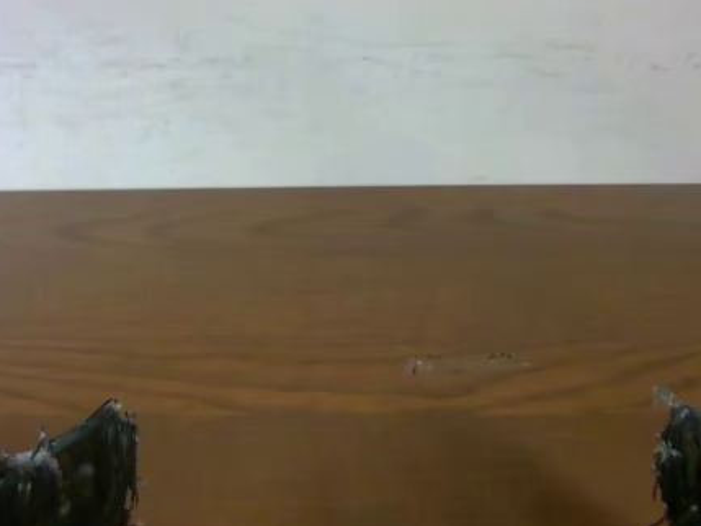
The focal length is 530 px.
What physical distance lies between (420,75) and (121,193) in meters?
0.37

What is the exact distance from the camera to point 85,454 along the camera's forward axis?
0.275 ft

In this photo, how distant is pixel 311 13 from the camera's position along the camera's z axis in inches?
21.01

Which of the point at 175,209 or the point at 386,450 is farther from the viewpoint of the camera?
the point at 175,209

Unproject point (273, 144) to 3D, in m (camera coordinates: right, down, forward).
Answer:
(-0.085, -0.133, 0.603)

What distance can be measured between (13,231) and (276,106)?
0.30 meters

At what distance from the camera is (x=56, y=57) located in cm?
57.3

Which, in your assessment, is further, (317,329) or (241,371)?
(317,329)

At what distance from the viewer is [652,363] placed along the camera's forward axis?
344 millimetres

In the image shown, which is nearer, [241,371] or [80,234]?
[241,371]

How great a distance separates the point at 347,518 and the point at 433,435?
70mm

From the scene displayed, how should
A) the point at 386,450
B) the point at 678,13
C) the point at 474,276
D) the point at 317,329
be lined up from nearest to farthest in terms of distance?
the point at 386,450
the point at 317,329
the point at 474,276
the point at 678,13

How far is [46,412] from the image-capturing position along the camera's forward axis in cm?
33.8

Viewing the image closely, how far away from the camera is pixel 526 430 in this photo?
0.30 m

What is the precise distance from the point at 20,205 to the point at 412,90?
453 mm

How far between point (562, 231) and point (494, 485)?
12.12 inches

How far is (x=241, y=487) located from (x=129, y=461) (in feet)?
0.66

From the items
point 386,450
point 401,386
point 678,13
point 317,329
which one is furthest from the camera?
point 678,13

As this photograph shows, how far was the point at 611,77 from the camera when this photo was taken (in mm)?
541

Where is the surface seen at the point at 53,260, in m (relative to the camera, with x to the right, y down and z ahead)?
(-0.272, -0.002, 0.503)

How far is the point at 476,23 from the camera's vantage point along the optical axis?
526mm

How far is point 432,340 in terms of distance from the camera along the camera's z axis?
37.8 cm

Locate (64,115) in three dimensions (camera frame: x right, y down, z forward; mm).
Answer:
(-314, -163, 603)
